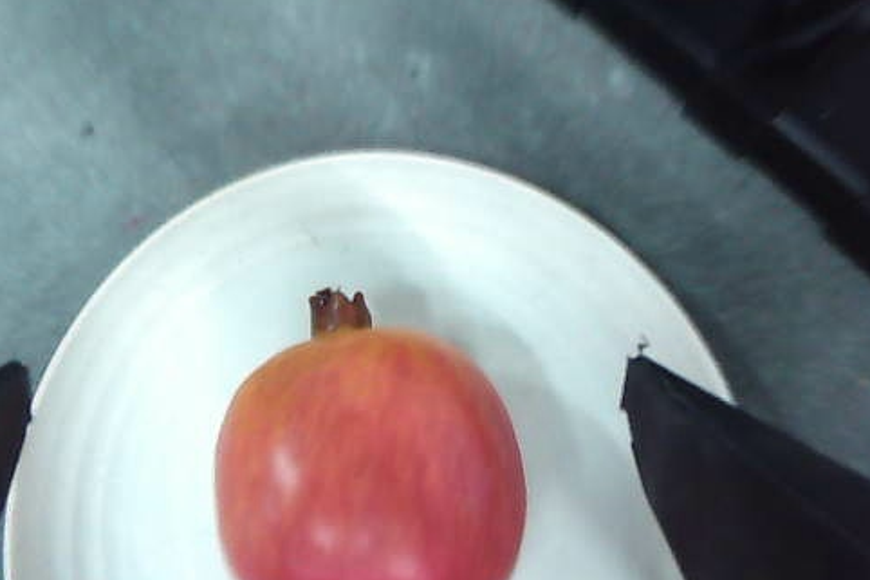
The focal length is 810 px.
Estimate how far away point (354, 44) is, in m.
0.290
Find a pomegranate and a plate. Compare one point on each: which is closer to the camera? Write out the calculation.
Pomegranate: pixel (369, 485), depth ~ 16.7 cm
Plate: pixel (186, 284), depth ~ 25.7 cm
Compare the depths: 16.7 < 25.7
Closer: pomegranate
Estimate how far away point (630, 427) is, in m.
0.114
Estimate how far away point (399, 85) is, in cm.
28.2
